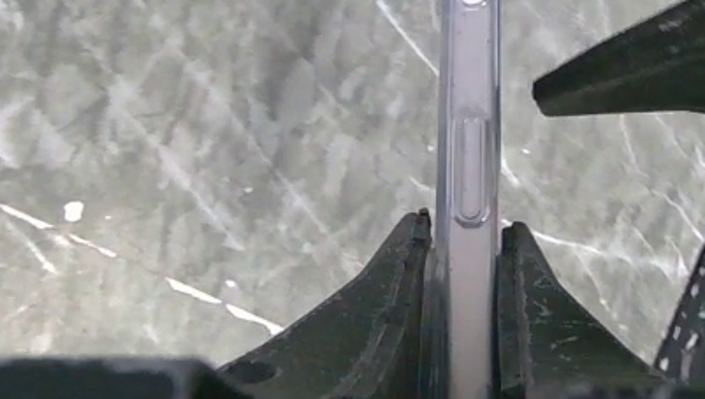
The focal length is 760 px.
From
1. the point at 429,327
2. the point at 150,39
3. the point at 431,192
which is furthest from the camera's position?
the point at 431,192

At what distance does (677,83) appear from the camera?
0.125 metres

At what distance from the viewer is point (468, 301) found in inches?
4.61

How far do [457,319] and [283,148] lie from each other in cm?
20.3

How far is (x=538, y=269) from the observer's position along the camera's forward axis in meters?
0.111

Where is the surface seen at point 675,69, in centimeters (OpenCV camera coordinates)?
(5.3, -2.1, 11.7)

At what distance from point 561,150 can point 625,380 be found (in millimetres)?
275

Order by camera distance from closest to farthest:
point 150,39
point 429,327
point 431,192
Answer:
point 429,327 → point 150,39 → point 431,192

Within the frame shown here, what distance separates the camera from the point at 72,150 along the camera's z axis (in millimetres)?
296

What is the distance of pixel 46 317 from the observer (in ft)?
0.974

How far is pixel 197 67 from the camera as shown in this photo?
302 millimetres

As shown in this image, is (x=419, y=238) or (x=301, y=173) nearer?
(x=419, y=238)

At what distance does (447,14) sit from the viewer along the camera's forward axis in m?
0.133

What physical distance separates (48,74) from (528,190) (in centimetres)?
19.3

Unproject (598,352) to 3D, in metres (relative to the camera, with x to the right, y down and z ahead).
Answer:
(0.027, 0.017, 0.081)

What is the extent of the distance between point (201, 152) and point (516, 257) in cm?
20.6

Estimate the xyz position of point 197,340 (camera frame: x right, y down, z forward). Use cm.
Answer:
(-5.6, 5.3, 30.8)

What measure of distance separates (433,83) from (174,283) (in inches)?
5.05

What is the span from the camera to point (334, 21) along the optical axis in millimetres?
312

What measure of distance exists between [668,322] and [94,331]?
0.249 m

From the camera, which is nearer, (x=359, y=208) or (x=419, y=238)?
(x=419, y=238)

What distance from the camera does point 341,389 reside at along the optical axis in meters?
0.074
